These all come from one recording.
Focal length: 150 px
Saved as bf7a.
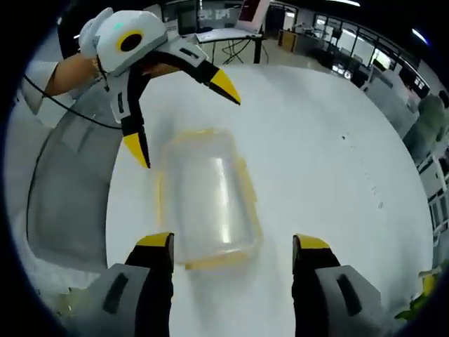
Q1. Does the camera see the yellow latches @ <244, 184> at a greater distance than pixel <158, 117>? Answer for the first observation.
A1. No.

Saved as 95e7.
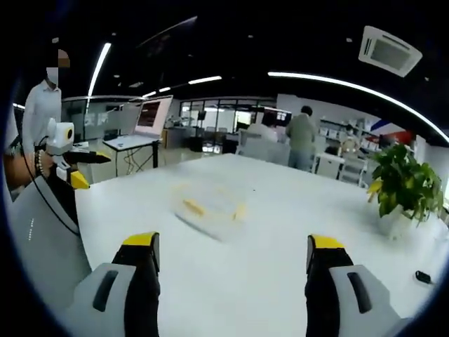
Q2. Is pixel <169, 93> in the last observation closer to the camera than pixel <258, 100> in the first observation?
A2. No.

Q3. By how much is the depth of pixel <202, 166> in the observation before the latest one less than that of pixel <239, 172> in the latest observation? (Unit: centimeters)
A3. 55.0 centimetres.

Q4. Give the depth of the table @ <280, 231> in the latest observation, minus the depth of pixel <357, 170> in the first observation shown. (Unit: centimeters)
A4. 8.7 centimetres.

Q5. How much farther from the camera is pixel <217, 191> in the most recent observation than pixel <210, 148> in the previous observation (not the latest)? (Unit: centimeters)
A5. 27.1 centimetres.

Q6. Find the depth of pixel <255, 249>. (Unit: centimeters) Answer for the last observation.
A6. 28.8 centimetres.

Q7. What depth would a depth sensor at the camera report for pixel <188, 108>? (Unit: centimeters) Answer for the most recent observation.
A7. 600.8 centimetres.

